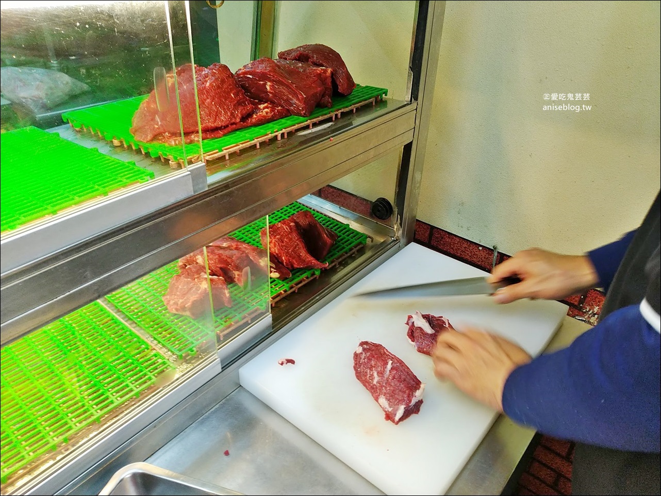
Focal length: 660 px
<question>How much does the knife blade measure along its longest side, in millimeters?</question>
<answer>approximately 258 mm</answer>
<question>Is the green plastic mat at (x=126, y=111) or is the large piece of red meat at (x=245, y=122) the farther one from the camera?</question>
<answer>the large piece of red meat</answer>
